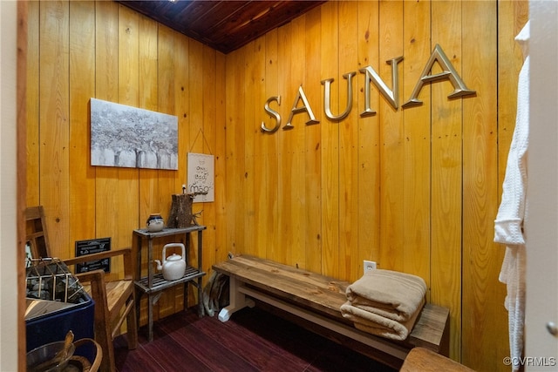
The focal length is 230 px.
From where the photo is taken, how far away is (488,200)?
3.81 ft

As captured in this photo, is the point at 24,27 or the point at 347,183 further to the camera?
the point at 347,183

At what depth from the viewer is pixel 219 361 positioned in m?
1.46

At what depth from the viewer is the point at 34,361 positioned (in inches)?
27.1

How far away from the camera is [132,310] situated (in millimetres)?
1605

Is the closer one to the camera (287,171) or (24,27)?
(24,27)

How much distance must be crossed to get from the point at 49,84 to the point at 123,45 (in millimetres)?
589

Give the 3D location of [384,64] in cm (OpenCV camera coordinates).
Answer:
(67, -77, 145)

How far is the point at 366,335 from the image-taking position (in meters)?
1.37

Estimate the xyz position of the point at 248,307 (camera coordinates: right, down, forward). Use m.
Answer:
(-0.28, 1.12, 2.12)

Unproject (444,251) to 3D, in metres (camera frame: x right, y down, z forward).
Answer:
(0.92, 0.36, 1.28)

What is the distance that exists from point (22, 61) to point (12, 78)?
0.05m

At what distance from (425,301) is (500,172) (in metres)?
0.80

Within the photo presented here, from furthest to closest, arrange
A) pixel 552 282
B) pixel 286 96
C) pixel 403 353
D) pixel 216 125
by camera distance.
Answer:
pixel 216 125 > pixel 286 96 > pixel 403 353 > pixel 552 282

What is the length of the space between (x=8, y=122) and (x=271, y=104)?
1768 millimetres

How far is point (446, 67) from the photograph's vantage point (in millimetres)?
1244

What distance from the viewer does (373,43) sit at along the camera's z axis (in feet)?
4.88

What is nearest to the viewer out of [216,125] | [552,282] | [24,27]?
[552,282]

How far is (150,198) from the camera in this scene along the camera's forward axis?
73.9 inches

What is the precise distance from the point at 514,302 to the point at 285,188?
1445 millimetres

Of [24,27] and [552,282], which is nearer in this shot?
[552,282]

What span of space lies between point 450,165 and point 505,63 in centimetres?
53

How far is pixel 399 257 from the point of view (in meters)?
1.41
